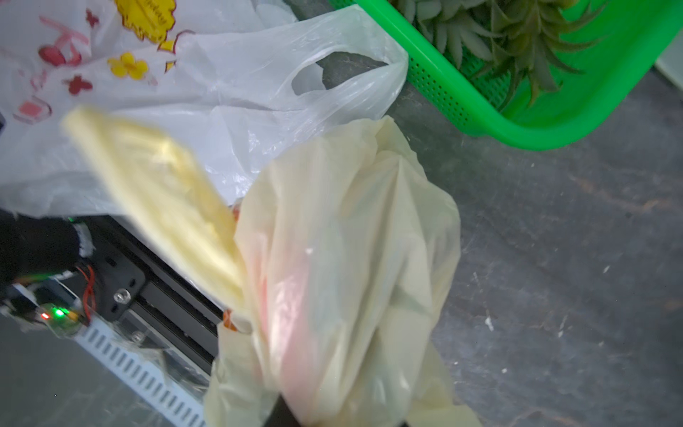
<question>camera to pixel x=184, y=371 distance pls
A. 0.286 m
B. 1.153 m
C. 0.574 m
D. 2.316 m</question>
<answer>A. 0.286 m</answer>
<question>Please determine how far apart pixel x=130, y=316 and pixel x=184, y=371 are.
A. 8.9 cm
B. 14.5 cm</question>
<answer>A. 8.9 cm</answer>
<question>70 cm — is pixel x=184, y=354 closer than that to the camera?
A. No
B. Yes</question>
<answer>B. Yes</answer>
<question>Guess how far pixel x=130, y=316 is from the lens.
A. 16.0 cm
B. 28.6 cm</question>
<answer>B. 28.6 cm</answer>
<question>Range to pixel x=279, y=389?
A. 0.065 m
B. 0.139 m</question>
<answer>A. 0.065 m</answer>
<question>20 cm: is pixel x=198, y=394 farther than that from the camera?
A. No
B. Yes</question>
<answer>B. Yes</answer>
